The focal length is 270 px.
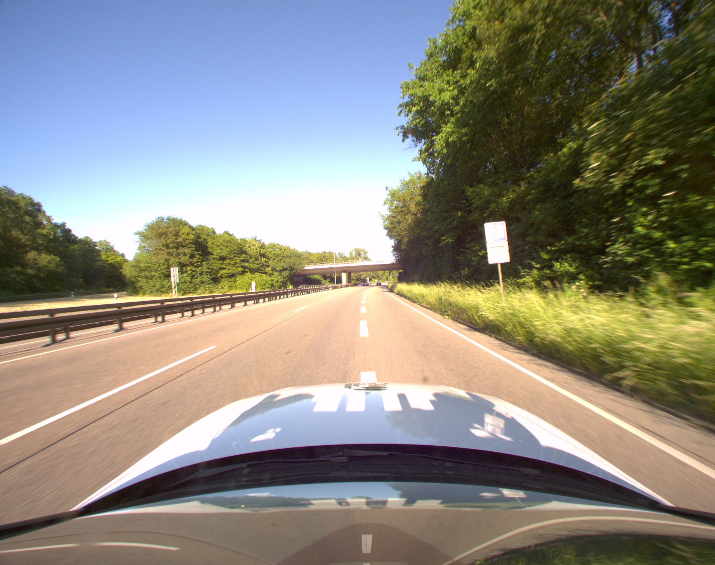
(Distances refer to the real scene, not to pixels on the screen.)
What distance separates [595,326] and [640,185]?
17.5ft

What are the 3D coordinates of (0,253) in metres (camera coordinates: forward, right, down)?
(51.86, -70.08, -5.17)

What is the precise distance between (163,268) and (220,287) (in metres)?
11.5

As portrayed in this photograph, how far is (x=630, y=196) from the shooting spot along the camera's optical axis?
738 cm

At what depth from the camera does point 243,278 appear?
66818mm

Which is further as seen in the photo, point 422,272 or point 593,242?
point 422,272

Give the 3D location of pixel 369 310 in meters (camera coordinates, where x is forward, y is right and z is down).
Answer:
(14.21, 0.38, 1.54)

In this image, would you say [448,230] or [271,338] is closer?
[271,338]

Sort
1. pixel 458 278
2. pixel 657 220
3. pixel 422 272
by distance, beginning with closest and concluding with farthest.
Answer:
1. pixel 657 220
2. pixel 458 278
3. pixel 422 272

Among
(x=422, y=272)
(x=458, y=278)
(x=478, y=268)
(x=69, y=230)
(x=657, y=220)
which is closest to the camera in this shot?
(x=657, y=220)

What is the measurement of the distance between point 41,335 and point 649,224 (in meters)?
17.8

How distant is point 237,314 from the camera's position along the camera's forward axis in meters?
13.0

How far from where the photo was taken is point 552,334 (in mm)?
5010

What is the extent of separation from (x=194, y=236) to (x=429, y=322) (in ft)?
231

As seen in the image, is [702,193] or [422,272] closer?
[702,193]

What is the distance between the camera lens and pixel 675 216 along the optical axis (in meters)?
6.07

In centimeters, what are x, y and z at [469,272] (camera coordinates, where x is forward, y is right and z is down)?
(1741, 699, -52)

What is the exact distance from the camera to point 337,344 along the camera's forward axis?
6.63 m

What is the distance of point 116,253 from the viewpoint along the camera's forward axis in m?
77.0

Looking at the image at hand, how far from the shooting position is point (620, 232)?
23.7 ft

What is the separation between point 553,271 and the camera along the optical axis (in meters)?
9.65

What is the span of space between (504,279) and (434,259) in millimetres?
15094

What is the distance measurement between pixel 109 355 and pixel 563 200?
563 inches
